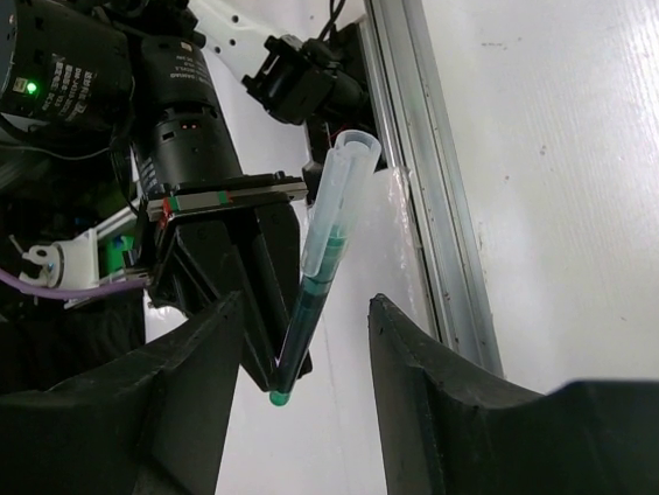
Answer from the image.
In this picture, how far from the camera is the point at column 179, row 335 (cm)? 10.4 centimeters.
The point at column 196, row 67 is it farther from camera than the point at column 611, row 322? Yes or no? No
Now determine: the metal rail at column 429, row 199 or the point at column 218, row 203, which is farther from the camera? The metal rail at column 429, row 199.
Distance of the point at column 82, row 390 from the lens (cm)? 7.0 centimeters from the camera.
